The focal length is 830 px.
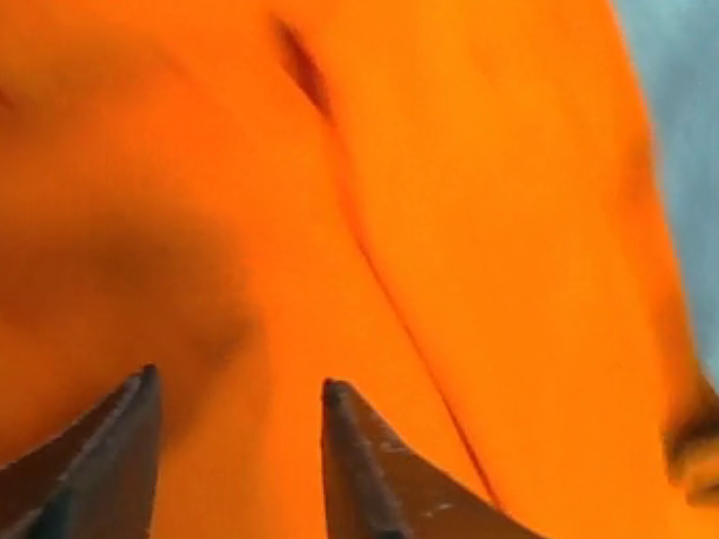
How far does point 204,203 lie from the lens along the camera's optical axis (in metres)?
0.163

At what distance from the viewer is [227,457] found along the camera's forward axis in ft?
0.571

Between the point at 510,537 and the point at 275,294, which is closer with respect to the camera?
the point at 510,537

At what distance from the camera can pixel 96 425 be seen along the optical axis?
0.361ft

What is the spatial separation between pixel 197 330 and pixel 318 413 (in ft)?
0.127

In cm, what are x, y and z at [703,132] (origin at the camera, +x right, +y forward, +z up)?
(11.7, 29.9, 4.7)

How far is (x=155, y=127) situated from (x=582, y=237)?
14.3 cm

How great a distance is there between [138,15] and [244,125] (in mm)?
31

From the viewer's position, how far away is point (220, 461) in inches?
6.82

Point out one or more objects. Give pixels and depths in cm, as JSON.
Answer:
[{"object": "orange cloth", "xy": [233, 102], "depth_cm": 16.7}]

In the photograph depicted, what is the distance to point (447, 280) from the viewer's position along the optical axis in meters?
0.214

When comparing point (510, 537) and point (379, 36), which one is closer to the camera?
point (510, 537)

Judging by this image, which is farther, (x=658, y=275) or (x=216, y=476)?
(x=658, y=275)

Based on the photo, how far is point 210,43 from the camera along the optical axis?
160 millimetres

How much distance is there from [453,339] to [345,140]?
62 mm

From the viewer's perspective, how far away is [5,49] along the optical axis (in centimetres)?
13.3

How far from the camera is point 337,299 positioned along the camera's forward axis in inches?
7.50

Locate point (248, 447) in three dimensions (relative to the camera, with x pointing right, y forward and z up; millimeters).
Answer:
(-24, 177, -39)
